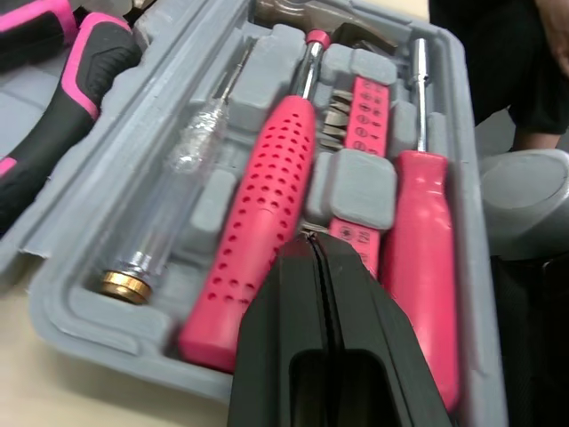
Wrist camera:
Which is nearer to us in this shot, the spot at (401, 150) or the spot at (179, 159)? Reply in plain English.
Should be the spot at (179, 159).
At what distance from the camera does the spot at (422, 391) appear? Reply in plain English.
Its depth is about 5.4 cm.
If I drew a straight line from the spot at (396, 71) to the spot at (236, 253), how long would it be? Reply in plain English.
My estimate is 13.1 cm.
How much farther from the viewer is the spot at (199, 16) than the spot at (236, 253)? Reply in plain English.
by 5.4 cm
What depth does the camera see the spot at (396, 71) at? Reply in plain English.
That's 17.2 cm.
